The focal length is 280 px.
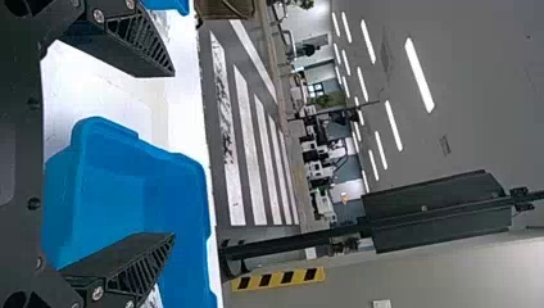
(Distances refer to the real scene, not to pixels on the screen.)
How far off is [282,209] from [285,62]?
4525 millimetres

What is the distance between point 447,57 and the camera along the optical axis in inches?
138.29

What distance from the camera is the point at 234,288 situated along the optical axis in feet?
7.69

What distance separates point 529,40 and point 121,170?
3.02 meters

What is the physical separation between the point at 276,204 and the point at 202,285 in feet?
13.75

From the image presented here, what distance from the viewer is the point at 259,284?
90.81 inches

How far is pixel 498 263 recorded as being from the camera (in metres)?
1.94

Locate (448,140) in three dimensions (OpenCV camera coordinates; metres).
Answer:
(2.478, -0.176, 3.988)

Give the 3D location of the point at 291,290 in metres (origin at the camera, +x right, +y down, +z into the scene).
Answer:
(0.125, 1.110, 2.232)

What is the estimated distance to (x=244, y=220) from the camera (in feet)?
9.85

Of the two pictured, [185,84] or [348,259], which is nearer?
[185,84]

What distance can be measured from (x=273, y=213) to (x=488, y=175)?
3063 mm

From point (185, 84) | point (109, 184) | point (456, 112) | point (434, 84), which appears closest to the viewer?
point (109, 184)

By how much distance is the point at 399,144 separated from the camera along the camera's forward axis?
6389mm

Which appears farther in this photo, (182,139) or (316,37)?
(316,37)

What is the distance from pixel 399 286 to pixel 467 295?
44.4cm

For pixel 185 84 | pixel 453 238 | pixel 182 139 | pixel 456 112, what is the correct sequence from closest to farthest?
pixel 182 139 < pixel 185 84 < pixel 453 238 < pixel 456 112

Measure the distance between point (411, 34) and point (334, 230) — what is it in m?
4.13

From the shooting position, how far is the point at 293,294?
7.284 feet

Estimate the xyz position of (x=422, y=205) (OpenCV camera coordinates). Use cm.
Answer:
(80.6, 29.4, 152.7)

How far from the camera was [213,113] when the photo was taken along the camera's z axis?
9.189ft

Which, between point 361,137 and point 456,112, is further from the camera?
point 361,137

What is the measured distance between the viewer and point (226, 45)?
383.3cm
